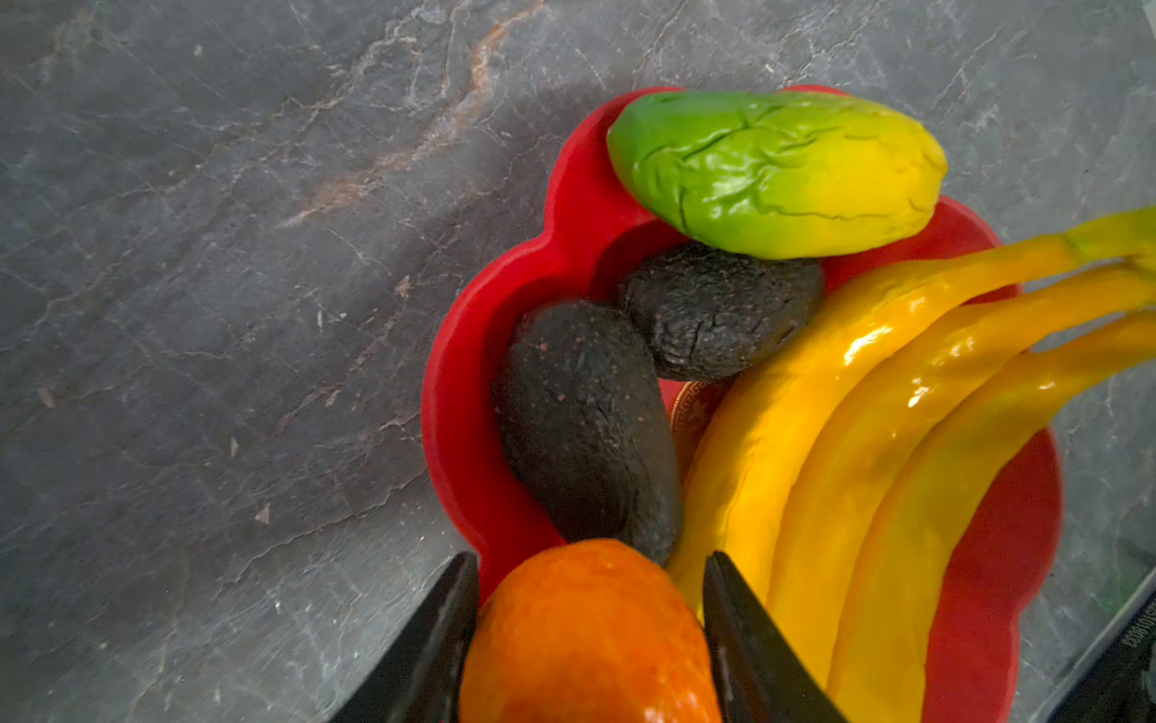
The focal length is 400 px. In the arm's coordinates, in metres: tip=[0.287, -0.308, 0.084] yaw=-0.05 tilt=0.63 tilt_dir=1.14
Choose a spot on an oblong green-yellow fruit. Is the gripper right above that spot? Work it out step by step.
Oblong green-yellow fruit: at (775, 169)
Spot straight below the gripper: (579, 585)
Error right in the image ≈ 0.056 m
Error up in the image ≈ 0.100 m
Image right, in the arm's axes = (cos(yaw), sin(yaw)) = (cos(-0.05), sin(-0.05)) = (0.999, -0.050)
Image up, in the arm's axes = (-sin(yaw), cos(yaw)) = (0.050, 0.999)
Move = error right × image right + error up × image up = 0.056 × (0.999, -0.050) + 0.100 × (0.050, 0.999) = (0.061, 0.097) m
New position = tip + move = (0.287, -0.308) + (0.061, 0.097) = (0.348, -0.211) m
Length of the move = √(0.061² + 0.097²) = 0.115 m
Lined up (within 0.02 m)? 0.115 ≥ 0.02, so no
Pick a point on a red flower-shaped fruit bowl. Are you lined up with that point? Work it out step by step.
Red flower-shaped fruit bowl: at (462, 400)
Spot straight below the gripper: (579, 585)
Error right in the image ≈ -0.027 m
Error up in the image ≈ 0.040 m
Image right, in the arm's axes = (cos(yaw), sin(yaw)) = (cos(-0.05), sin(-0.05)) = (0.999, -0.050)
Image up, in the arm's axes = (-sin(yaw), cos(yaw)) = (0.050, 0.999)
Move = error right × image right + error up × image up = -0.027 × (0.999, -0.050) + 0.040 × (0.050, 0.999) = (-0.025, 0.041) m
New position = tip + move = (0.287, -0.308) + (-0.025, 0.041) = (0.262, -0.267) m
Length of the move = √((-0.025)² + 0.041²) = 0.048 m
Lined up (within 0.02 m)? 0.048 ≥ 0.02, so no
